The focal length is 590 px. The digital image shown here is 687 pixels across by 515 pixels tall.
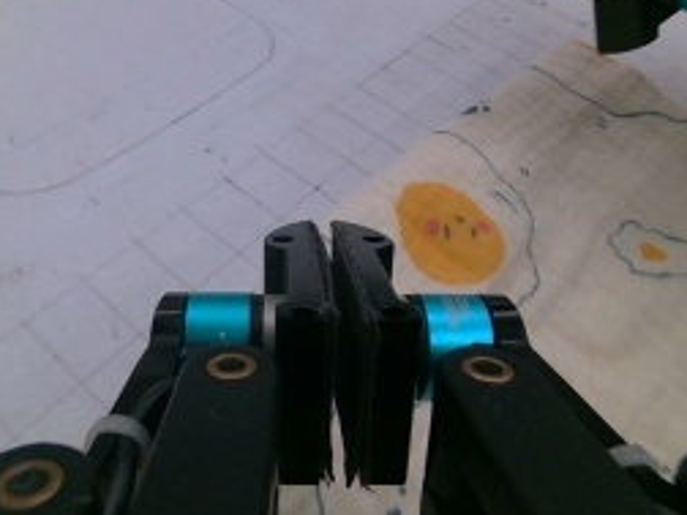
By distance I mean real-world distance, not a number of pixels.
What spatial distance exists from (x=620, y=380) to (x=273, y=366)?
0.147m

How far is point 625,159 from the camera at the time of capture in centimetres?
25.4

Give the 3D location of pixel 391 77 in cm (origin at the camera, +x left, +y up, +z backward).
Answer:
(-1.9, 7.6, -25.4)

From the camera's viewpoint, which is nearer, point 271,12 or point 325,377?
point 325,377

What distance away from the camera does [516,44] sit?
29.4 centimetres

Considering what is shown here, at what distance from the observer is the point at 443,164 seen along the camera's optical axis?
222 mm

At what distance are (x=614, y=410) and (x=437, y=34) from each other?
18.6cm

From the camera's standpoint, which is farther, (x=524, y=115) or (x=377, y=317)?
(x=524, y=115)

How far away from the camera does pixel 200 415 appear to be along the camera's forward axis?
60 millimetres

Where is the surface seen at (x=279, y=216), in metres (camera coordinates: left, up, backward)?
(0.021, 0.013, -0.191)

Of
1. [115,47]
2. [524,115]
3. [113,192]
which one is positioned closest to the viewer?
[113,192]

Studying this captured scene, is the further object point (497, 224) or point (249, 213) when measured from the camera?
point (497, 224)

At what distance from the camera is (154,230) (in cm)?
17.5

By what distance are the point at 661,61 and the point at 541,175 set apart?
13.3 cm

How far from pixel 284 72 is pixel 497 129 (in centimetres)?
8.9

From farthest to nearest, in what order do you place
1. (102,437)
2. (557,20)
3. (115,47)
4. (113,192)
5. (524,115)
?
(557,20), (524,115), (115,47), (113,192), (102,437)

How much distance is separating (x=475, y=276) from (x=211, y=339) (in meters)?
0.127

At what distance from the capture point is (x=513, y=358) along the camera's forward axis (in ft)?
0.244

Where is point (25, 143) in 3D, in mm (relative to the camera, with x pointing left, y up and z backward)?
(106, 38, -184)

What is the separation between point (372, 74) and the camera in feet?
0.827

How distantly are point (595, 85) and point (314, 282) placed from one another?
24.7 cm

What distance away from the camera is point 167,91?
0.708 feet

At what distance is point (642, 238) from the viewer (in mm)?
226
